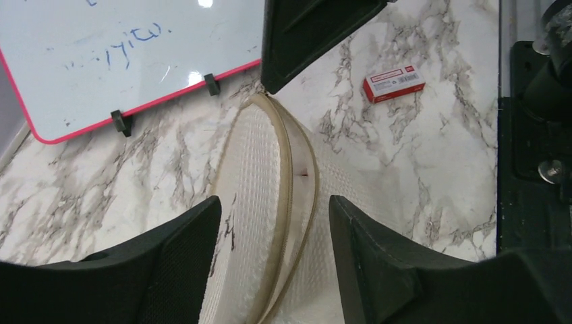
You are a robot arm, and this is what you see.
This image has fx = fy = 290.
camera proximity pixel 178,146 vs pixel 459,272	Pixel 459,272.
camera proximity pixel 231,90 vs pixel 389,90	Pixel 389,90.
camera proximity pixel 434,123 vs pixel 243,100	Pixel 434,123.
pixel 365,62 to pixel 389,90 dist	7.3cm.
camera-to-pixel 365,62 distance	42.9cm.
